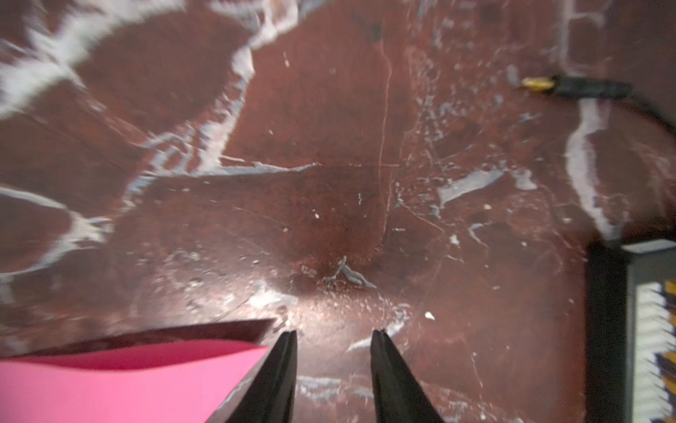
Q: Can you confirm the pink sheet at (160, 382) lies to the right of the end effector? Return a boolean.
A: False
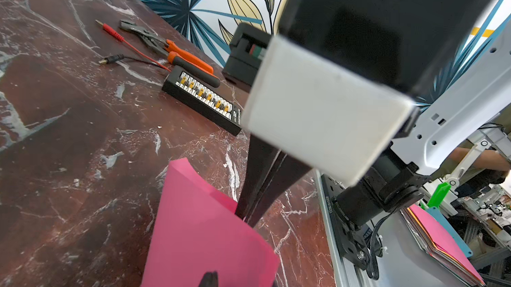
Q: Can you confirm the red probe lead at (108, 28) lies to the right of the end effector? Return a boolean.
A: False
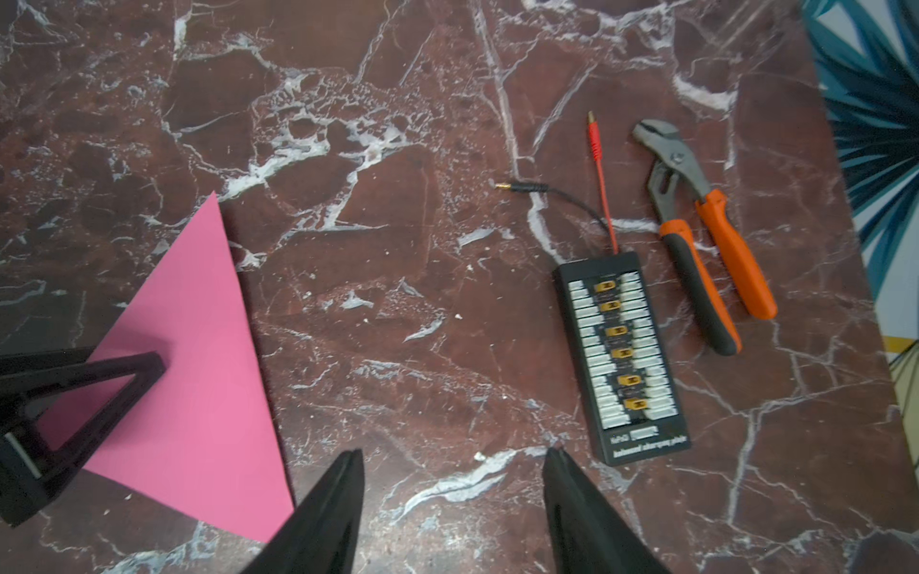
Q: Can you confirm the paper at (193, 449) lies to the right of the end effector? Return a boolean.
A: False
